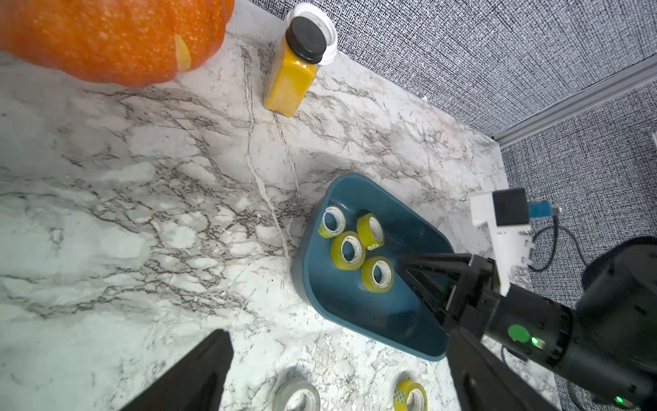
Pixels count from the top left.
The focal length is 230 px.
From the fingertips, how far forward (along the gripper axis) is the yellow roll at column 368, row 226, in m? 0.21 m forward.
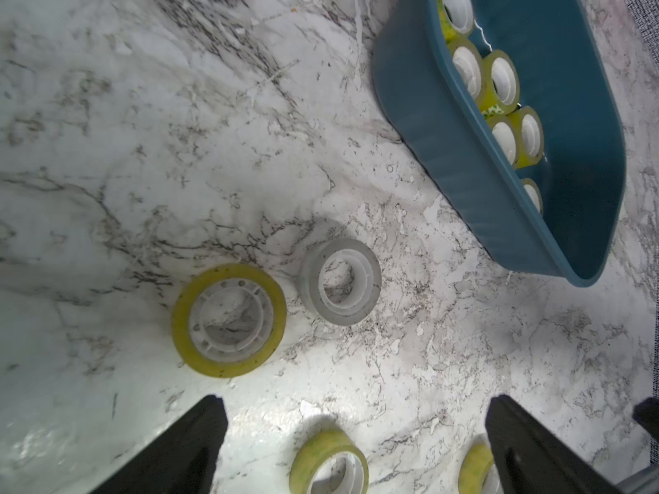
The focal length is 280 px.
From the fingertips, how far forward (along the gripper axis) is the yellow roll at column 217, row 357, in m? 0.03 m forward.
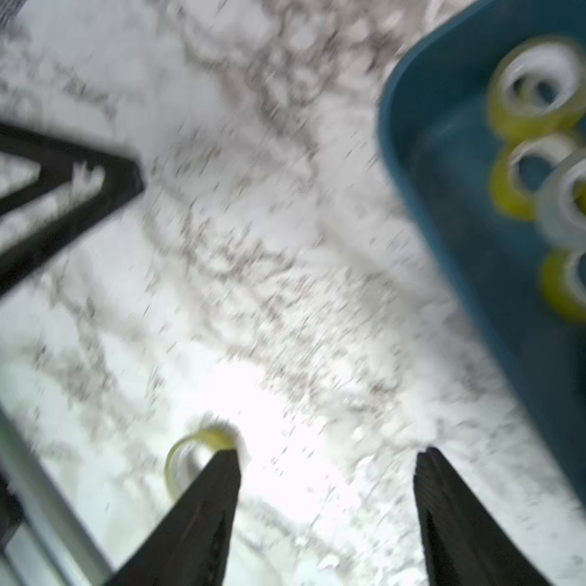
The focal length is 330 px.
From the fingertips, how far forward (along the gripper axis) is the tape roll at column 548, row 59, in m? 0.16 m forward.
